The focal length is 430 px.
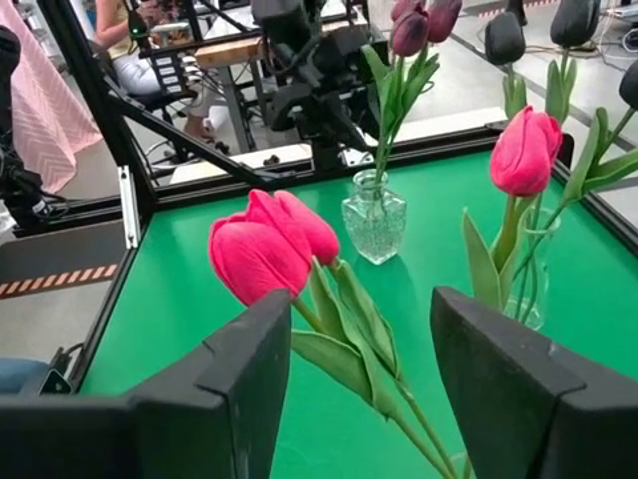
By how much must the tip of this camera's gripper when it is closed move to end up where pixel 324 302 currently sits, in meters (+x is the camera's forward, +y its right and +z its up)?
(0.102, -0.007, -0.013)

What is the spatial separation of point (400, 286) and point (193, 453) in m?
0.539

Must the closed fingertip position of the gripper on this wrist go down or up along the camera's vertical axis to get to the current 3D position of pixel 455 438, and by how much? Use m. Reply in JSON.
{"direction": "down", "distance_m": 0.170}

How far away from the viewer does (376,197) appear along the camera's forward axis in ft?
1.855

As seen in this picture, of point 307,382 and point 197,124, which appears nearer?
point 307,382

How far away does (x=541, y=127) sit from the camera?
0.732ft

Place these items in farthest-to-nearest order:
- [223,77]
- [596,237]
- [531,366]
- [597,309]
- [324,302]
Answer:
1. [223,77]
2. [596,237]
3. [597,309]
4. [324,302]
5. [531,366]

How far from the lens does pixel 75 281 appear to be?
7.114 ft

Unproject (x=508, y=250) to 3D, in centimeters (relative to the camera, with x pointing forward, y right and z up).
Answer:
(25.1, 11.0, -0.7)

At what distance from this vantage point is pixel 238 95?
6.660ft

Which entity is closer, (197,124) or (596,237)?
(596,237)

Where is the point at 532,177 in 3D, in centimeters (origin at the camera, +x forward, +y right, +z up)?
(22.4, 11.1, 3.2)

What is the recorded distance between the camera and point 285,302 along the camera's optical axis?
9.4 centimetres

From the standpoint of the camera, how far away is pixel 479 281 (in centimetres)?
25.5

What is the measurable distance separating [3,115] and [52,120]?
2884 millimetres

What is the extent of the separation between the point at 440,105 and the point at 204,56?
5.550ft

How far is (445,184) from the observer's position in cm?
74.7

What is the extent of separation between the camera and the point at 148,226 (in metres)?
0.799

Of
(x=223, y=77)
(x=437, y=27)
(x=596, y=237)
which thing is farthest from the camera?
(x=223, y=77)

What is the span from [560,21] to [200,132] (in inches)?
99.05

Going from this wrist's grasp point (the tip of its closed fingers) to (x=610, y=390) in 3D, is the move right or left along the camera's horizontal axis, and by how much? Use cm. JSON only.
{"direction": "right", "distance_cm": 2.9}

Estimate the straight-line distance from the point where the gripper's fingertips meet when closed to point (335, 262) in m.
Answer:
0.115

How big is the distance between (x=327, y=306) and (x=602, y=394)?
158mm

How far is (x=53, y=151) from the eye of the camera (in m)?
2.962

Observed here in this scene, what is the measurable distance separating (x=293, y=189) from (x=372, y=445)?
0.510 meters

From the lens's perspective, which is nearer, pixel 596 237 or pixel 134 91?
pixel 596 237

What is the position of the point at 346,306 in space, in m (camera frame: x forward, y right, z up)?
(0.227, 0.014, -0.035)
